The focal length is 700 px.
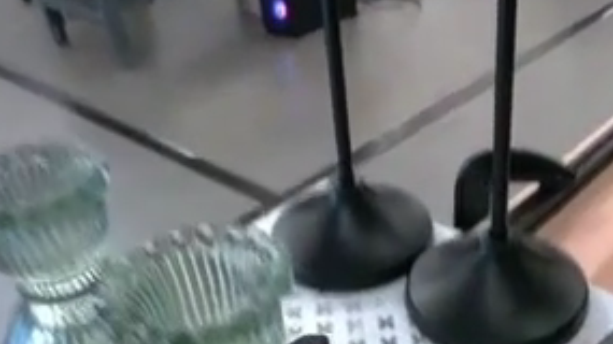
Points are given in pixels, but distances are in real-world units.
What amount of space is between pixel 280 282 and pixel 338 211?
141 millimetres

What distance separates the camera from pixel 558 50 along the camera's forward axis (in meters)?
3.071

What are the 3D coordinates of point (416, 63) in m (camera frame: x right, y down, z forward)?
(0.502, -0.486, 3.190)

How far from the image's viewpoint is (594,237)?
21.09 inches

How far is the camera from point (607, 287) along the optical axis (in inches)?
18.91

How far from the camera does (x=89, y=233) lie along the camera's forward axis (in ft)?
0.649

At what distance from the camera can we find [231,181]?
246.0cm

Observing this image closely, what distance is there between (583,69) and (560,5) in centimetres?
79.5

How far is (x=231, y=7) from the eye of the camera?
4.151 m

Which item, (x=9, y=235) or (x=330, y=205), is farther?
(x=330, y=205)

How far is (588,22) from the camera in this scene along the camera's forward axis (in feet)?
10.963

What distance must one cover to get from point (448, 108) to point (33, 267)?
2.646 m

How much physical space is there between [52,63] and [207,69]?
781 mm

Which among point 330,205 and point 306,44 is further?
point 306,44

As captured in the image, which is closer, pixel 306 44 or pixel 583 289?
pixel 583 289

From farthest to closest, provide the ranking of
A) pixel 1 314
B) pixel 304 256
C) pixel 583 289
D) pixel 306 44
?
pixel 306 44 > pixel 1 314 > pixel 304 256 > pixel 583 289

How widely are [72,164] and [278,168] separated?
2.299 metres

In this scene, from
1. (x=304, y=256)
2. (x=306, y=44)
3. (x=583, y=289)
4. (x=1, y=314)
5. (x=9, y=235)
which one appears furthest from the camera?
(x=306, y=44)

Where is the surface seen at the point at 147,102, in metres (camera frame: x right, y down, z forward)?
(-0.647, -0.280, 3.128)

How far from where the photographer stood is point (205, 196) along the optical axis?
2.392m

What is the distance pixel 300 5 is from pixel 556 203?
321.0 centimetres

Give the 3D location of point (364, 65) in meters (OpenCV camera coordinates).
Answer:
(0.273, -0.473, 3.226)

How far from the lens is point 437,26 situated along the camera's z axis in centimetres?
359.7
